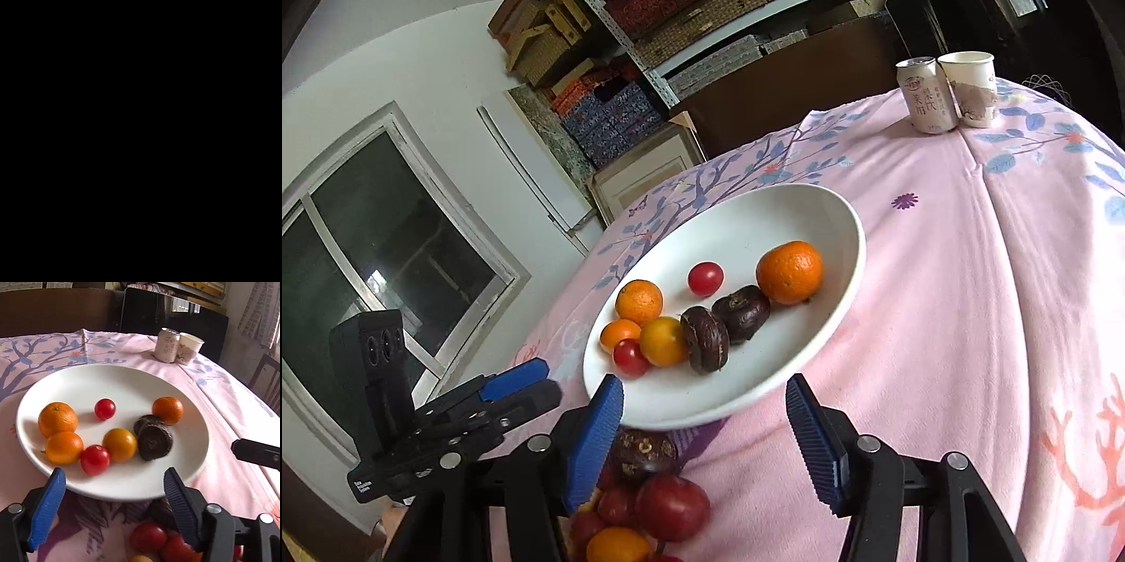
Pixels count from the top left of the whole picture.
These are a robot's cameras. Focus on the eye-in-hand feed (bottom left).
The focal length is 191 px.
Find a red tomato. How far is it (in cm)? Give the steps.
Location: (94, 460)
Edge pixels: (92, 444), (97, 475)
Apparent size = √((97 − 92)² + (475 − 444)²) = 31 px
Actual size ≈ 3.1 cm
Depth = focal length × actual size ÷ apparent size = 191 × 3.1 ÷ 31 = 19.1 cm
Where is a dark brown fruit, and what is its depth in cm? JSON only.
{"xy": [154, 441], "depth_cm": 21.1}
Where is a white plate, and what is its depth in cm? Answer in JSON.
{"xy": [191, 467], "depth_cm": 19.9}
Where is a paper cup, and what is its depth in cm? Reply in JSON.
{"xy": [189, 348], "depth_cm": 48.1}
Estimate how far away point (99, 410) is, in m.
0.254
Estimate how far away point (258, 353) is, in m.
1.118
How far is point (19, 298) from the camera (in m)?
0.837
